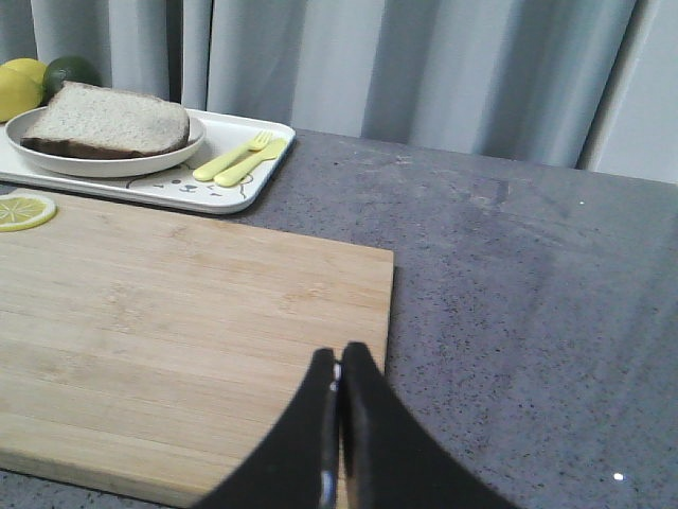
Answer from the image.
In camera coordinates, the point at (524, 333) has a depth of 38.2 cm.
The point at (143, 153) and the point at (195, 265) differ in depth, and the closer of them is the point at (195, 265).
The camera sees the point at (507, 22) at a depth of 66.3 cm.
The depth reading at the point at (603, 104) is 70.3 cm.
